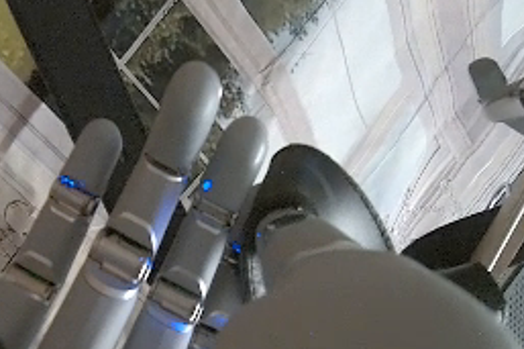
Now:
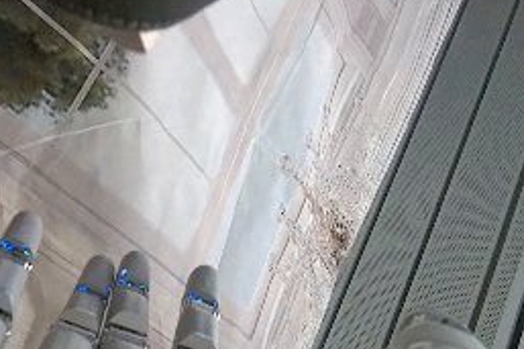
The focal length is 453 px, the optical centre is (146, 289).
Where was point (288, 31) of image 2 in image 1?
[386, 125]
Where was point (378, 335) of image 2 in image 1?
out of view
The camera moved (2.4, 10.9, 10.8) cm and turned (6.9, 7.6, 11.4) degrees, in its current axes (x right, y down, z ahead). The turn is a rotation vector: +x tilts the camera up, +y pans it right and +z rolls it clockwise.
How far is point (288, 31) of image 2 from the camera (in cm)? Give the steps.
Match in image 1: (386, 125)
Lens distortion: small, but non-square pixels can throw off triangulation
Estimated depth: about 53.9 cm
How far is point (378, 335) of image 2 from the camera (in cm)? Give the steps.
Match in image 1: out of view, so can't triangulate
Estimated depth: about 135.4 cm
